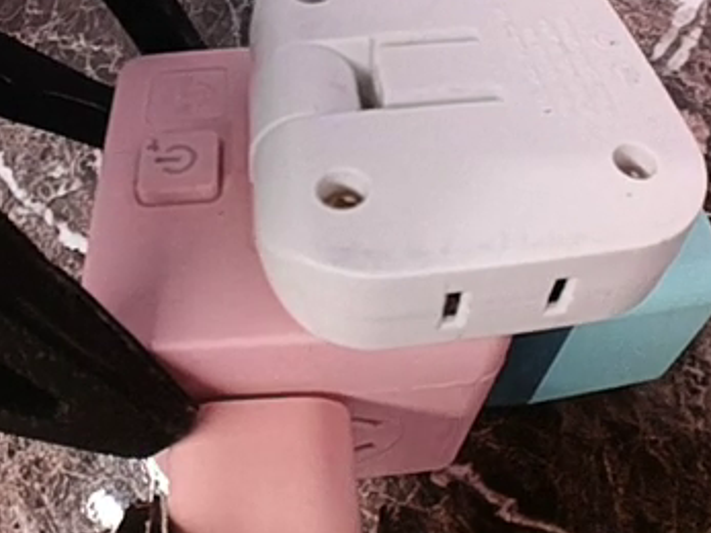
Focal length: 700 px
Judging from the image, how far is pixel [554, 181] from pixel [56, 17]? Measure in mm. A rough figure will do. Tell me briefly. roughly 227 mm
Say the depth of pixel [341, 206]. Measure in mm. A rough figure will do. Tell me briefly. Maybe 81 mm.
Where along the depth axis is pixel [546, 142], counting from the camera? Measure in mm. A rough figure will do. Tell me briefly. Looks like 82 mm.
